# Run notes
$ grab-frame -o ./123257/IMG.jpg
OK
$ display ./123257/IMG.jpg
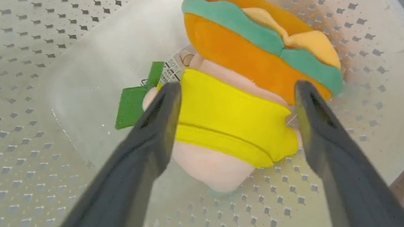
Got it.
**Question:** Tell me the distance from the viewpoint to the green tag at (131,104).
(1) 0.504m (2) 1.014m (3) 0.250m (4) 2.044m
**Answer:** 3

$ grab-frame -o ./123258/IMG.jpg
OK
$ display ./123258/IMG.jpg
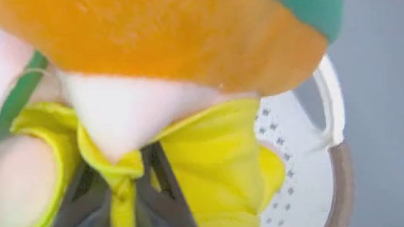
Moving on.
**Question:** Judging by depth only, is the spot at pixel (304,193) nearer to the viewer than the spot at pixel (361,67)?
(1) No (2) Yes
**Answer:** 2

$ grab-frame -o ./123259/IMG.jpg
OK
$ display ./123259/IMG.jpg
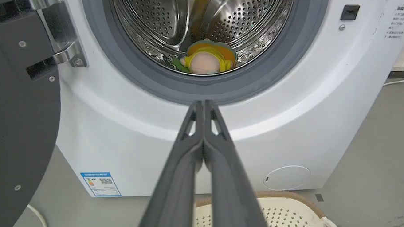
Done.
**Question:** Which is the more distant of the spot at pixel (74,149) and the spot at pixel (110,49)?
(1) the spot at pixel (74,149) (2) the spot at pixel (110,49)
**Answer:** 1

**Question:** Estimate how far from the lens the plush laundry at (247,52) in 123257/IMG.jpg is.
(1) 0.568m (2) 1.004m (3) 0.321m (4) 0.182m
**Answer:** 4

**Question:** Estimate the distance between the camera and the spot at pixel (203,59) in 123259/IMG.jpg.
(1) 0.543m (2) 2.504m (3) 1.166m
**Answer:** 1

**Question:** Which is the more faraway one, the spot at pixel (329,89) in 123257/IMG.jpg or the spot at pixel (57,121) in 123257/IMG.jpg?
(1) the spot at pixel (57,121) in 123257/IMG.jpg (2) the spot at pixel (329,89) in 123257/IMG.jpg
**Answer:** 1

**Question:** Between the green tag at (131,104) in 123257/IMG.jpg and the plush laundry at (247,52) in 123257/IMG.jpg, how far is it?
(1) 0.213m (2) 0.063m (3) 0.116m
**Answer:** 3

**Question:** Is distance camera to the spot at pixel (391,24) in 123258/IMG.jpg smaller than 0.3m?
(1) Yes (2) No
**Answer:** 2

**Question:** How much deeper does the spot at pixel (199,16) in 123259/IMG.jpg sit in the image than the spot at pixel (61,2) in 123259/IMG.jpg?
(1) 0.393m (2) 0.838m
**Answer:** 1

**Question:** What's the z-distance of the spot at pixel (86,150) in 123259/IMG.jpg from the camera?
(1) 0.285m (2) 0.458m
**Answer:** 2

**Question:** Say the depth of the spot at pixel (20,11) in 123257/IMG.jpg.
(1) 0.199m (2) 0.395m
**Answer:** 1

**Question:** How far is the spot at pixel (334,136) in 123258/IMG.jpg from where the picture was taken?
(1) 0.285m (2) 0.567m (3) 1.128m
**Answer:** 1

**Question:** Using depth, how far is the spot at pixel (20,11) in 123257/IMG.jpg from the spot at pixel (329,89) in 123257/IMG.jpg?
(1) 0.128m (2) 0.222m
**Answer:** 2

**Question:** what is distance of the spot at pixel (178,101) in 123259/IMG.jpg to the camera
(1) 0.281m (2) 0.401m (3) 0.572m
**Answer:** 2

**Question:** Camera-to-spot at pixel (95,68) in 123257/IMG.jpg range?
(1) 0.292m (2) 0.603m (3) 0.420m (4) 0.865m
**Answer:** 1

